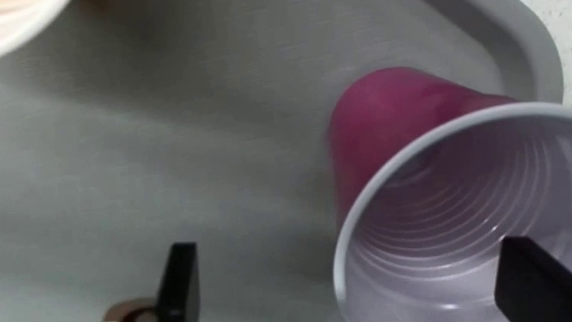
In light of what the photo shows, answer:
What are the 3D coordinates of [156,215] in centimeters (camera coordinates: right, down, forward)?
(-6.6, 2.8, 27.8)

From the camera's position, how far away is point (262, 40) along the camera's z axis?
25.0 centimetres

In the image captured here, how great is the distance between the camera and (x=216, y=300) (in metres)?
0.302

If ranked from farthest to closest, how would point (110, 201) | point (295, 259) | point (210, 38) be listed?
point (295, 259) → point (110, 201) → point (210, 38)

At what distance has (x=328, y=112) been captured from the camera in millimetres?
266

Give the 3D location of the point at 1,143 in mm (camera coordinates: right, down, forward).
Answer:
(-134, -8, 255)

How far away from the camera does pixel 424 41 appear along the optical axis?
0.840 feet

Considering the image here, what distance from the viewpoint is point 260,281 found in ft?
0.983

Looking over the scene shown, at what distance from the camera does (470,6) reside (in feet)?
0.791

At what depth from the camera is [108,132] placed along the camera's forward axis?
259 mm

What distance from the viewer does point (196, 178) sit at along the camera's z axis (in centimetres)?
27.3

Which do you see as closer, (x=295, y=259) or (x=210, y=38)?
(x=210, y=38)

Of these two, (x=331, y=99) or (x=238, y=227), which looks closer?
(x=331, y=99)

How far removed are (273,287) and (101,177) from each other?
10.9 cm

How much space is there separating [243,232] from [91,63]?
0.365 ft

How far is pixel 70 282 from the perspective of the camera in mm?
289

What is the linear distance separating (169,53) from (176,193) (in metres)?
0.069

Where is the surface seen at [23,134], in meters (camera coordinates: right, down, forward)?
(-0.123, -0.013, 0.255)

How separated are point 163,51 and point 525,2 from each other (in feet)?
0.524

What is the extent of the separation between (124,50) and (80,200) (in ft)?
0.261

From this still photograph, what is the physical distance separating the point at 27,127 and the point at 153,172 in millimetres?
62

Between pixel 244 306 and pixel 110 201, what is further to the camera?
pixel 244 306

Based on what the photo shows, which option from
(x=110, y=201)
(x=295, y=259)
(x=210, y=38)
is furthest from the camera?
(x=295, y=259)
